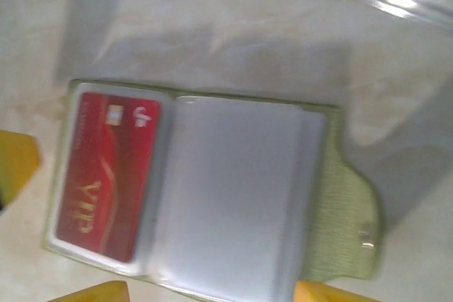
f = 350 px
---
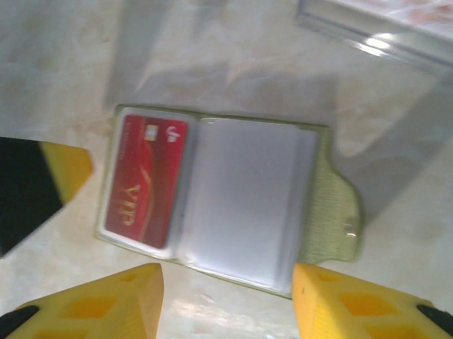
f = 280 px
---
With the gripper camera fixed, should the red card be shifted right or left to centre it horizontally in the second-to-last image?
right
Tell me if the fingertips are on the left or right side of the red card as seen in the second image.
right
